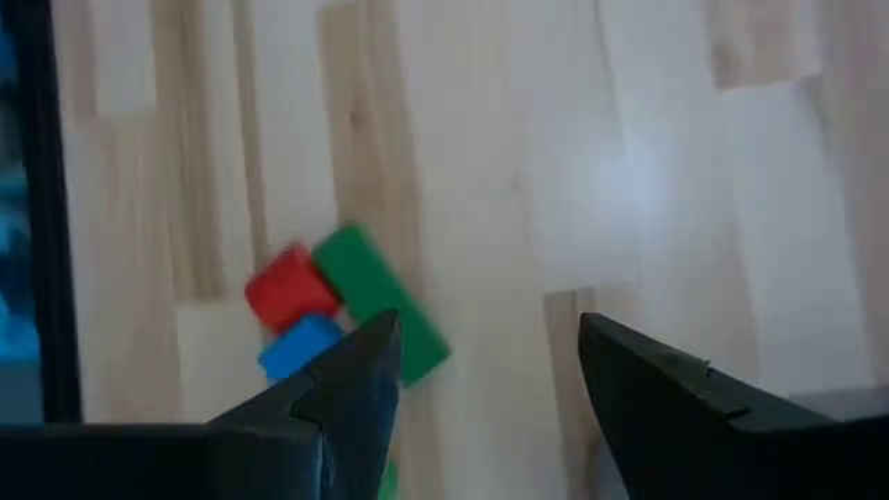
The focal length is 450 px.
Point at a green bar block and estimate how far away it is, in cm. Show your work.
Location: (347, 257)
Endpoints: (332, 236), (429, 370)
Apparent size = sqrt((429 - 332)^2 + (370 - 236)^2) = 165 px
Actual size: about 7.2 cm
Depth = focal length * actual size / apparent size = 450 * 7.2 / 165 = 19.6 cm
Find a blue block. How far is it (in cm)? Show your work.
Location: (316, 332)
Endpoints: (265, 370), (331, 322)
Apparent size = sqrt((331 - 265)^2 + (370 - 322)^2) = 82 px
Actual size: about 3.4 cm
Depth = focal length * actual size / apparent size = 450 * 3.4 / 82 = 18.7 cm
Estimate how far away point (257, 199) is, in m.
0.218
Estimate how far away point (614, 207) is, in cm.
20.0
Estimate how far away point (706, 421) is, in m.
0.061
